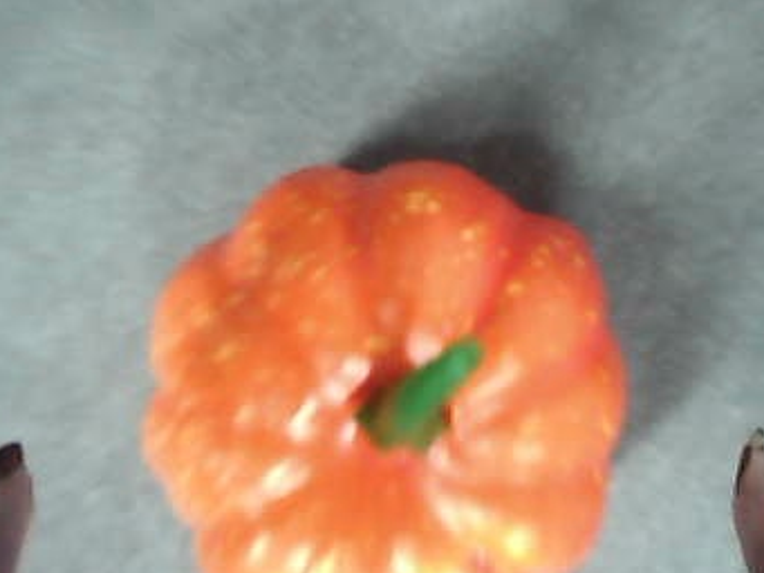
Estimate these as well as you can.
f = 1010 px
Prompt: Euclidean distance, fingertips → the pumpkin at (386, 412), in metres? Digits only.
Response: 0.014

